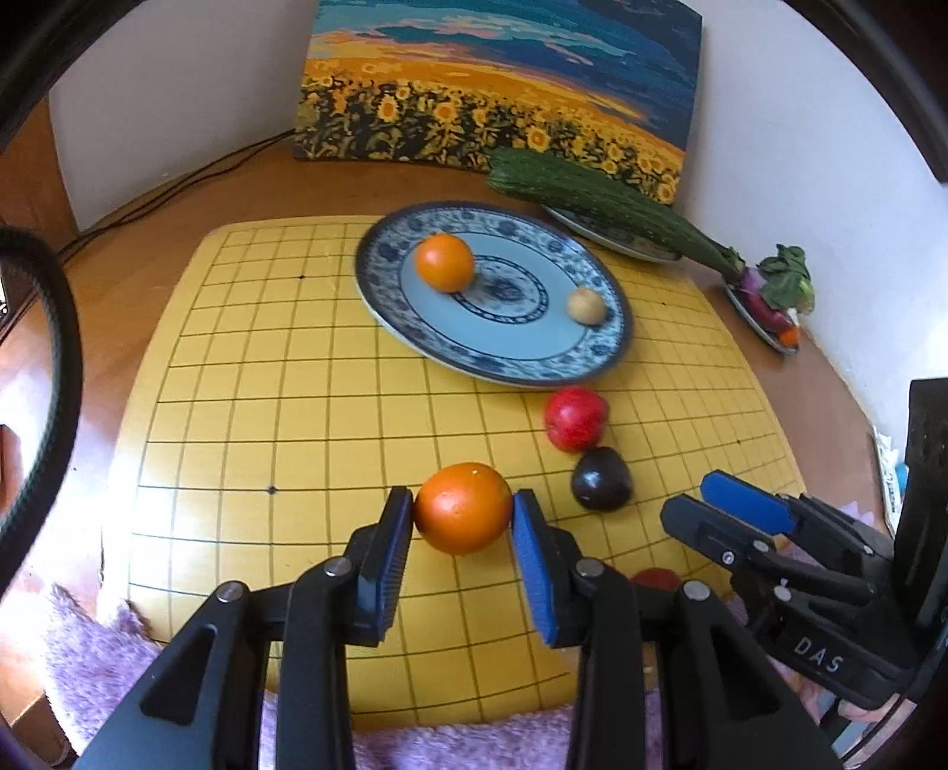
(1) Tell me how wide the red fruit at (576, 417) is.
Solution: I'd say 28 mm.
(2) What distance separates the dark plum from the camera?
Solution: About 139 mm.
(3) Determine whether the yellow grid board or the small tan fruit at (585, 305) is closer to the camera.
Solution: That would be the yellow grid board.
